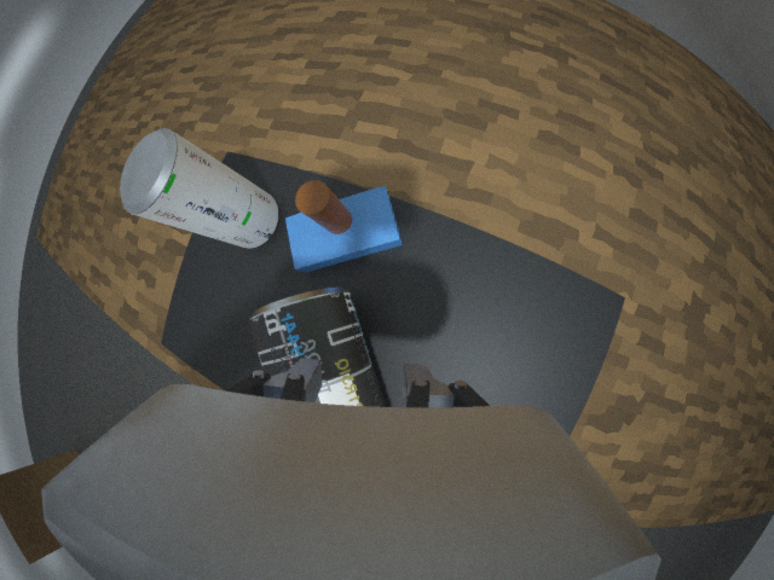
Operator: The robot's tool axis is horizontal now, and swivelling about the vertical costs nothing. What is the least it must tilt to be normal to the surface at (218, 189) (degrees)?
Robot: 0°.
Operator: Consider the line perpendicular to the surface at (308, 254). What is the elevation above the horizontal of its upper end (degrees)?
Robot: 90°.
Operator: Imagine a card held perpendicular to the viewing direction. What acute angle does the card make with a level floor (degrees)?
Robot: 8°.
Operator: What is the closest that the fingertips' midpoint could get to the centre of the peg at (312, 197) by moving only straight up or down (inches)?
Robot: 4in.
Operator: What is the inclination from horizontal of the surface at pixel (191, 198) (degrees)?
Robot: 90°.
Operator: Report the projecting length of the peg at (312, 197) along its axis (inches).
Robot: 2in.
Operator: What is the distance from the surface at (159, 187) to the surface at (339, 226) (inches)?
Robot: 5in.
